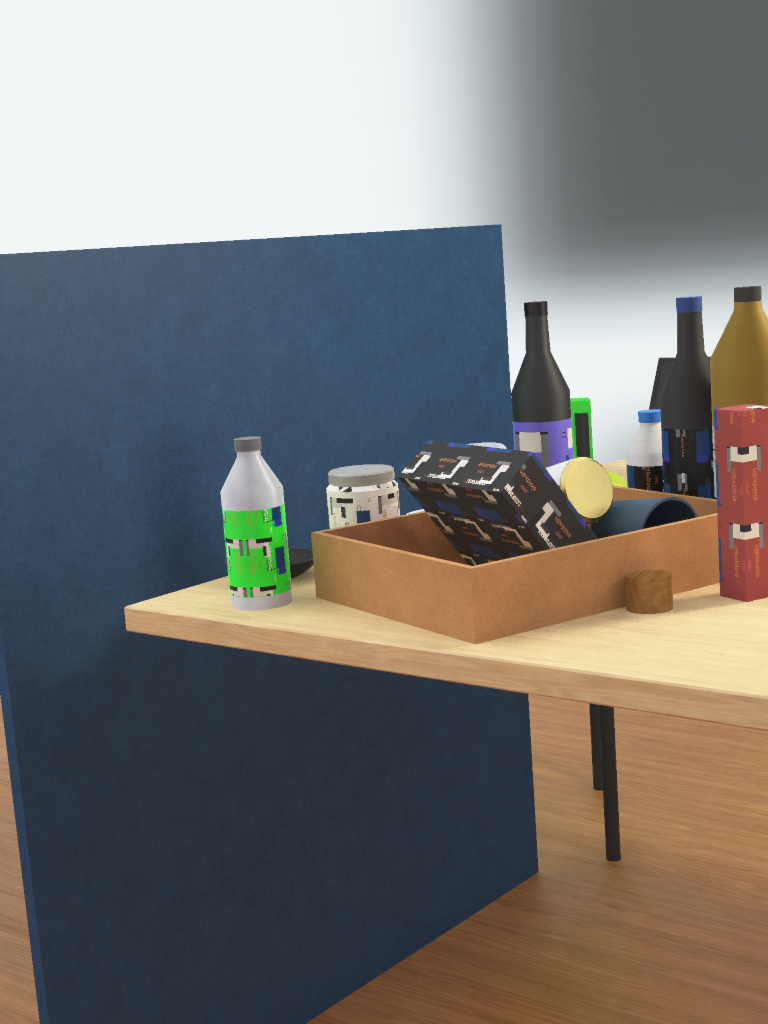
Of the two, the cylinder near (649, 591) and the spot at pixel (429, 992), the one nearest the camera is the cylinder near (649, 591).
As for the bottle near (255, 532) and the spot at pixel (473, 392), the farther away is the spot at pixel (473, 392).
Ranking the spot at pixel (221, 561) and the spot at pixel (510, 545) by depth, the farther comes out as the spot at pixel (221, 561).
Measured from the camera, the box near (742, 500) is 1.5 m away.
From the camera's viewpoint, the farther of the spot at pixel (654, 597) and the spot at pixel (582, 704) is the spot at pixel (582, 704).
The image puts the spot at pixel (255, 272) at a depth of 2.2 m.
